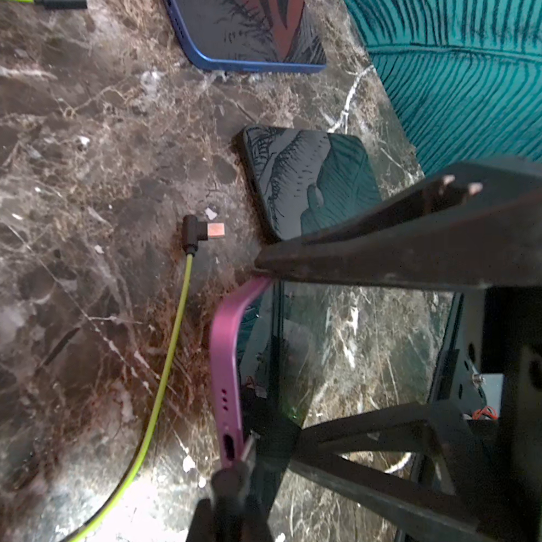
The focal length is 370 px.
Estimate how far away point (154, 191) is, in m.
0.18
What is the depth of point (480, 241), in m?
0.08
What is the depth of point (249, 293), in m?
0.10
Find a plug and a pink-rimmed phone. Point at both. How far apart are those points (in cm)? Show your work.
Plug: at (199, 230), depth ≈ 17.6 cm
Pink-rimmed phone: at (239, 299), depth ≈ 10.0 cm
Gap across the image ≈ 3.6 cm
Depth gap = 17.6 - 10.0 = 7.6 cm
Total distance = √(gap across the image² + depth gap²) = √(3.6² + 7.6²) = 8.4 cm
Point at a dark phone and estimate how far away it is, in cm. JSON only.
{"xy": [312, 178], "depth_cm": 25.3}
